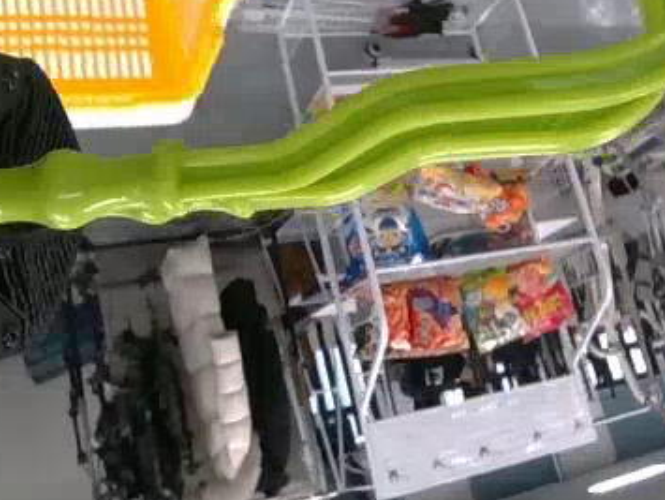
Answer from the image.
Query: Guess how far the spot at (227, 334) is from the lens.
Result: It's about 11.7 feet away.
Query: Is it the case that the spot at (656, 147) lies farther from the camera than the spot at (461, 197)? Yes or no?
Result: yes
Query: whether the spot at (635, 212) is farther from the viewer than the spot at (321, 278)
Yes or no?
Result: yes
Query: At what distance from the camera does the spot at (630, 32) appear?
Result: About 9.9 feet from the camera.
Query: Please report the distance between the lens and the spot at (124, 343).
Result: I'd say 11.1 feet.
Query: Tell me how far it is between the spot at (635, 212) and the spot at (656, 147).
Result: Best guess: 1.9 feet.
